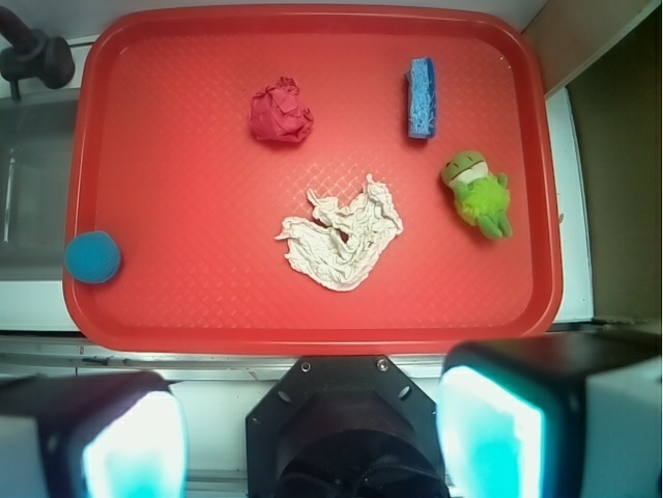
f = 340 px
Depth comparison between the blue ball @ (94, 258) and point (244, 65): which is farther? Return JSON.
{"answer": "point (244, 65)"}

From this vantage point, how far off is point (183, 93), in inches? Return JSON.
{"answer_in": 11.4}

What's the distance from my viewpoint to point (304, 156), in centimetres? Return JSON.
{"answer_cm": 28.4}

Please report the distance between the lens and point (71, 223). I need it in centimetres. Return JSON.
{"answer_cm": 26.5}

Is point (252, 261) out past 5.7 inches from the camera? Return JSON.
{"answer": true}

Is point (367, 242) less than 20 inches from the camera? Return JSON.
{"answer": true}

